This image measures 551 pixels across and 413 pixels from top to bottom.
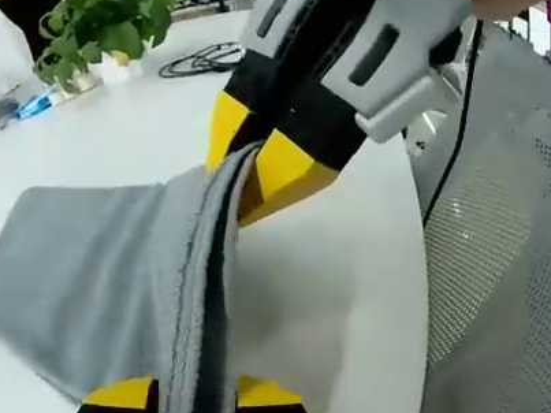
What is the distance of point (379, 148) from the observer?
303mm

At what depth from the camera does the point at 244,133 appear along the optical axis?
0.393 ft

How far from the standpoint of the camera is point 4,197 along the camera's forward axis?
0.31m

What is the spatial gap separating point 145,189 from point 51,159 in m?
0.27

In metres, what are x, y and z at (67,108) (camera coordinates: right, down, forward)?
(-0.487, -0.266, 0.553)

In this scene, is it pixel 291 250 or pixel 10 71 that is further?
pixel 10 71

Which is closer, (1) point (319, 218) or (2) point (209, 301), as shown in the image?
(2) point (209, 301)

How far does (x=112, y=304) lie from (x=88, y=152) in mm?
285

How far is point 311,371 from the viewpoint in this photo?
0.482ft

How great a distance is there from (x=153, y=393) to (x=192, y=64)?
2.128 feet

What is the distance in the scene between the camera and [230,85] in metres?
0.12

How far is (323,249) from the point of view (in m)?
0.21

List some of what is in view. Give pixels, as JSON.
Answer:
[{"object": "black cable", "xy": [200, 58]}]

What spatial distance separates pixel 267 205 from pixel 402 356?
12.7cm

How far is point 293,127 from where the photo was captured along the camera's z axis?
100 mm

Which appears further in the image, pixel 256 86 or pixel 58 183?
pixel 58 183

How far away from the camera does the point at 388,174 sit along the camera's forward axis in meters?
0.27

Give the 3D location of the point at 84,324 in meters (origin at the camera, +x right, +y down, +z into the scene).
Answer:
(-0.132, 0.082, 0.158)
